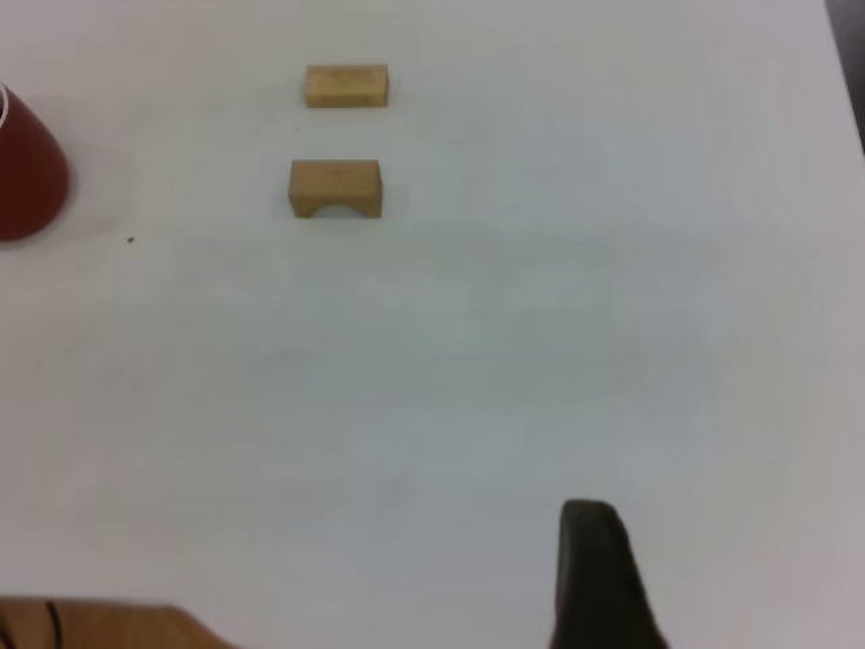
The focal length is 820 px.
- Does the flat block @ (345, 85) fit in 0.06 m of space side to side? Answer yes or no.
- yes
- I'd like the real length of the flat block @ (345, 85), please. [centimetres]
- 6.3 cm
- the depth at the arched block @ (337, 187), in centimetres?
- 55.4 cm
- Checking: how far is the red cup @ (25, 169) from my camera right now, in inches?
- 21.3 in
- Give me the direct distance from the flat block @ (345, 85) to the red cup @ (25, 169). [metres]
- 0.228 m
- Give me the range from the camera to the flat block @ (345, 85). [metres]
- 0.616 m
